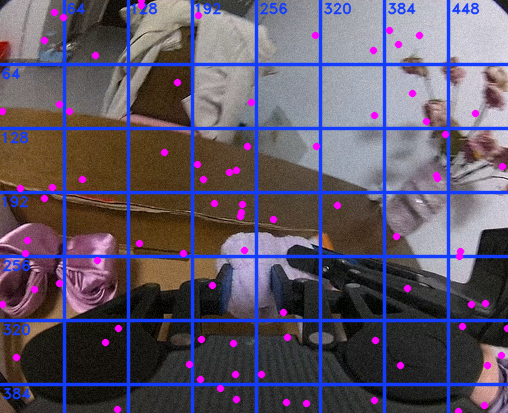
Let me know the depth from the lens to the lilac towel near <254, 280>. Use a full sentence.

The lilac towel near <254, 280> lies at roughly 139 millimeters from the camera.

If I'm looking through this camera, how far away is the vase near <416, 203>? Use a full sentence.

The vase near <416, 203> appears at a camera distance of 520 millimeters.

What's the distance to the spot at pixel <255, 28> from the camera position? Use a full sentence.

From the viewpoint of this photo, the spot at pixel <255, 28> is 658 millimeters away.

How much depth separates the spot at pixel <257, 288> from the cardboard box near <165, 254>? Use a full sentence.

Seen from the camera, the cardboard box near <165, 254> lies further off than the spot at pixel <257, 288> by about 85 millimeters.

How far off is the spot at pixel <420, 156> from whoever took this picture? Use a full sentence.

In this image, the depth of the spot at pixel <420, 156> is roughly 615 millimeters.

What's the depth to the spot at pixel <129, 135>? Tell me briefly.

The depth of the spot at pixel <129, 135> is 300 millimeters.

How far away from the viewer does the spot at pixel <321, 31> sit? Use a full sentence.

The picture puts the spot at pixel <321, 31> at a depth of 1012 millimeters.

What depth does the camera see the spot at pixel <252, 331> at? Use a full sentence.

Along the camera's viewing axis, the spot at pixel <252, 331> is 216 millimeters out.

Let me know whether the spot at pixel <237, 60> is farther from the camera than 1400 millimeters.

Nope.

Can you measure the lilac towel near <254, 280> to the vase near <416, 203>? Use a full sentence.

The lilac towel near <254, 280> and the vase near <416, 203> sit about 579 millimeters from each other.

